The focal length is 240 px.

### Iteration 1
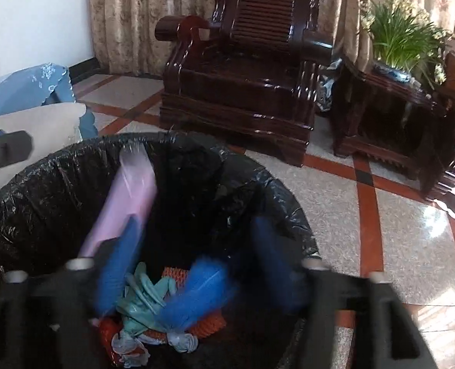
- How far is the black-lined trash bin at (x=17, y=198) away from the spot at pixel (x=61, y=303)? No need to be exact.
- About 23 centimetres.
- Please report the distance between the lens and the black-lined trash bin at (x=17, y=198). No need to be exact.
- About 19 centimetres.

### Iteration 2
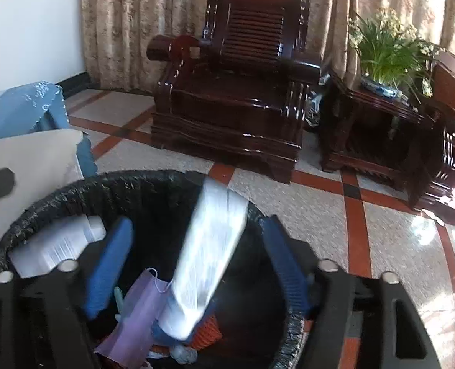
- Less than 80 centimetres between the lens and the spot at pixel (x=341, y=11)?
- No.
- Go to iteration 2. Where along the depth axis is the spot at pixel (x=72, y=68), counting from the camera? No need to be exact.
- About 185 centimetres.
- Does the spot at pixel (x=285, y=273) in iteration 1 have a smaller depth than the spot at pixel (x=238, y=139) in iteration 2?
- Yes.
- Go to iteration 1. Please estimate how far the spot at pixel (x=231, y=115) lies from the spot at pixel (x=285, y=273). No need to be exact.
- About 103 centimetres.
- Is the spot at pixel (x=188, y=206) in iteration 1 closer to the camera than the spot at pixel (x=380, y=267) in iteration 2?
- Yes.
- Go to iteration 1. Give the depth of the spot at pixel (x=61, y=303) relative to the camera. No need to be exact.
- About 5 centimetres.
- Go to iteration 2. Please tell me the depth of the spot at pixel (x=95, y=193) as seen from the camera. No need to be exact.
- About 28 centimetres.
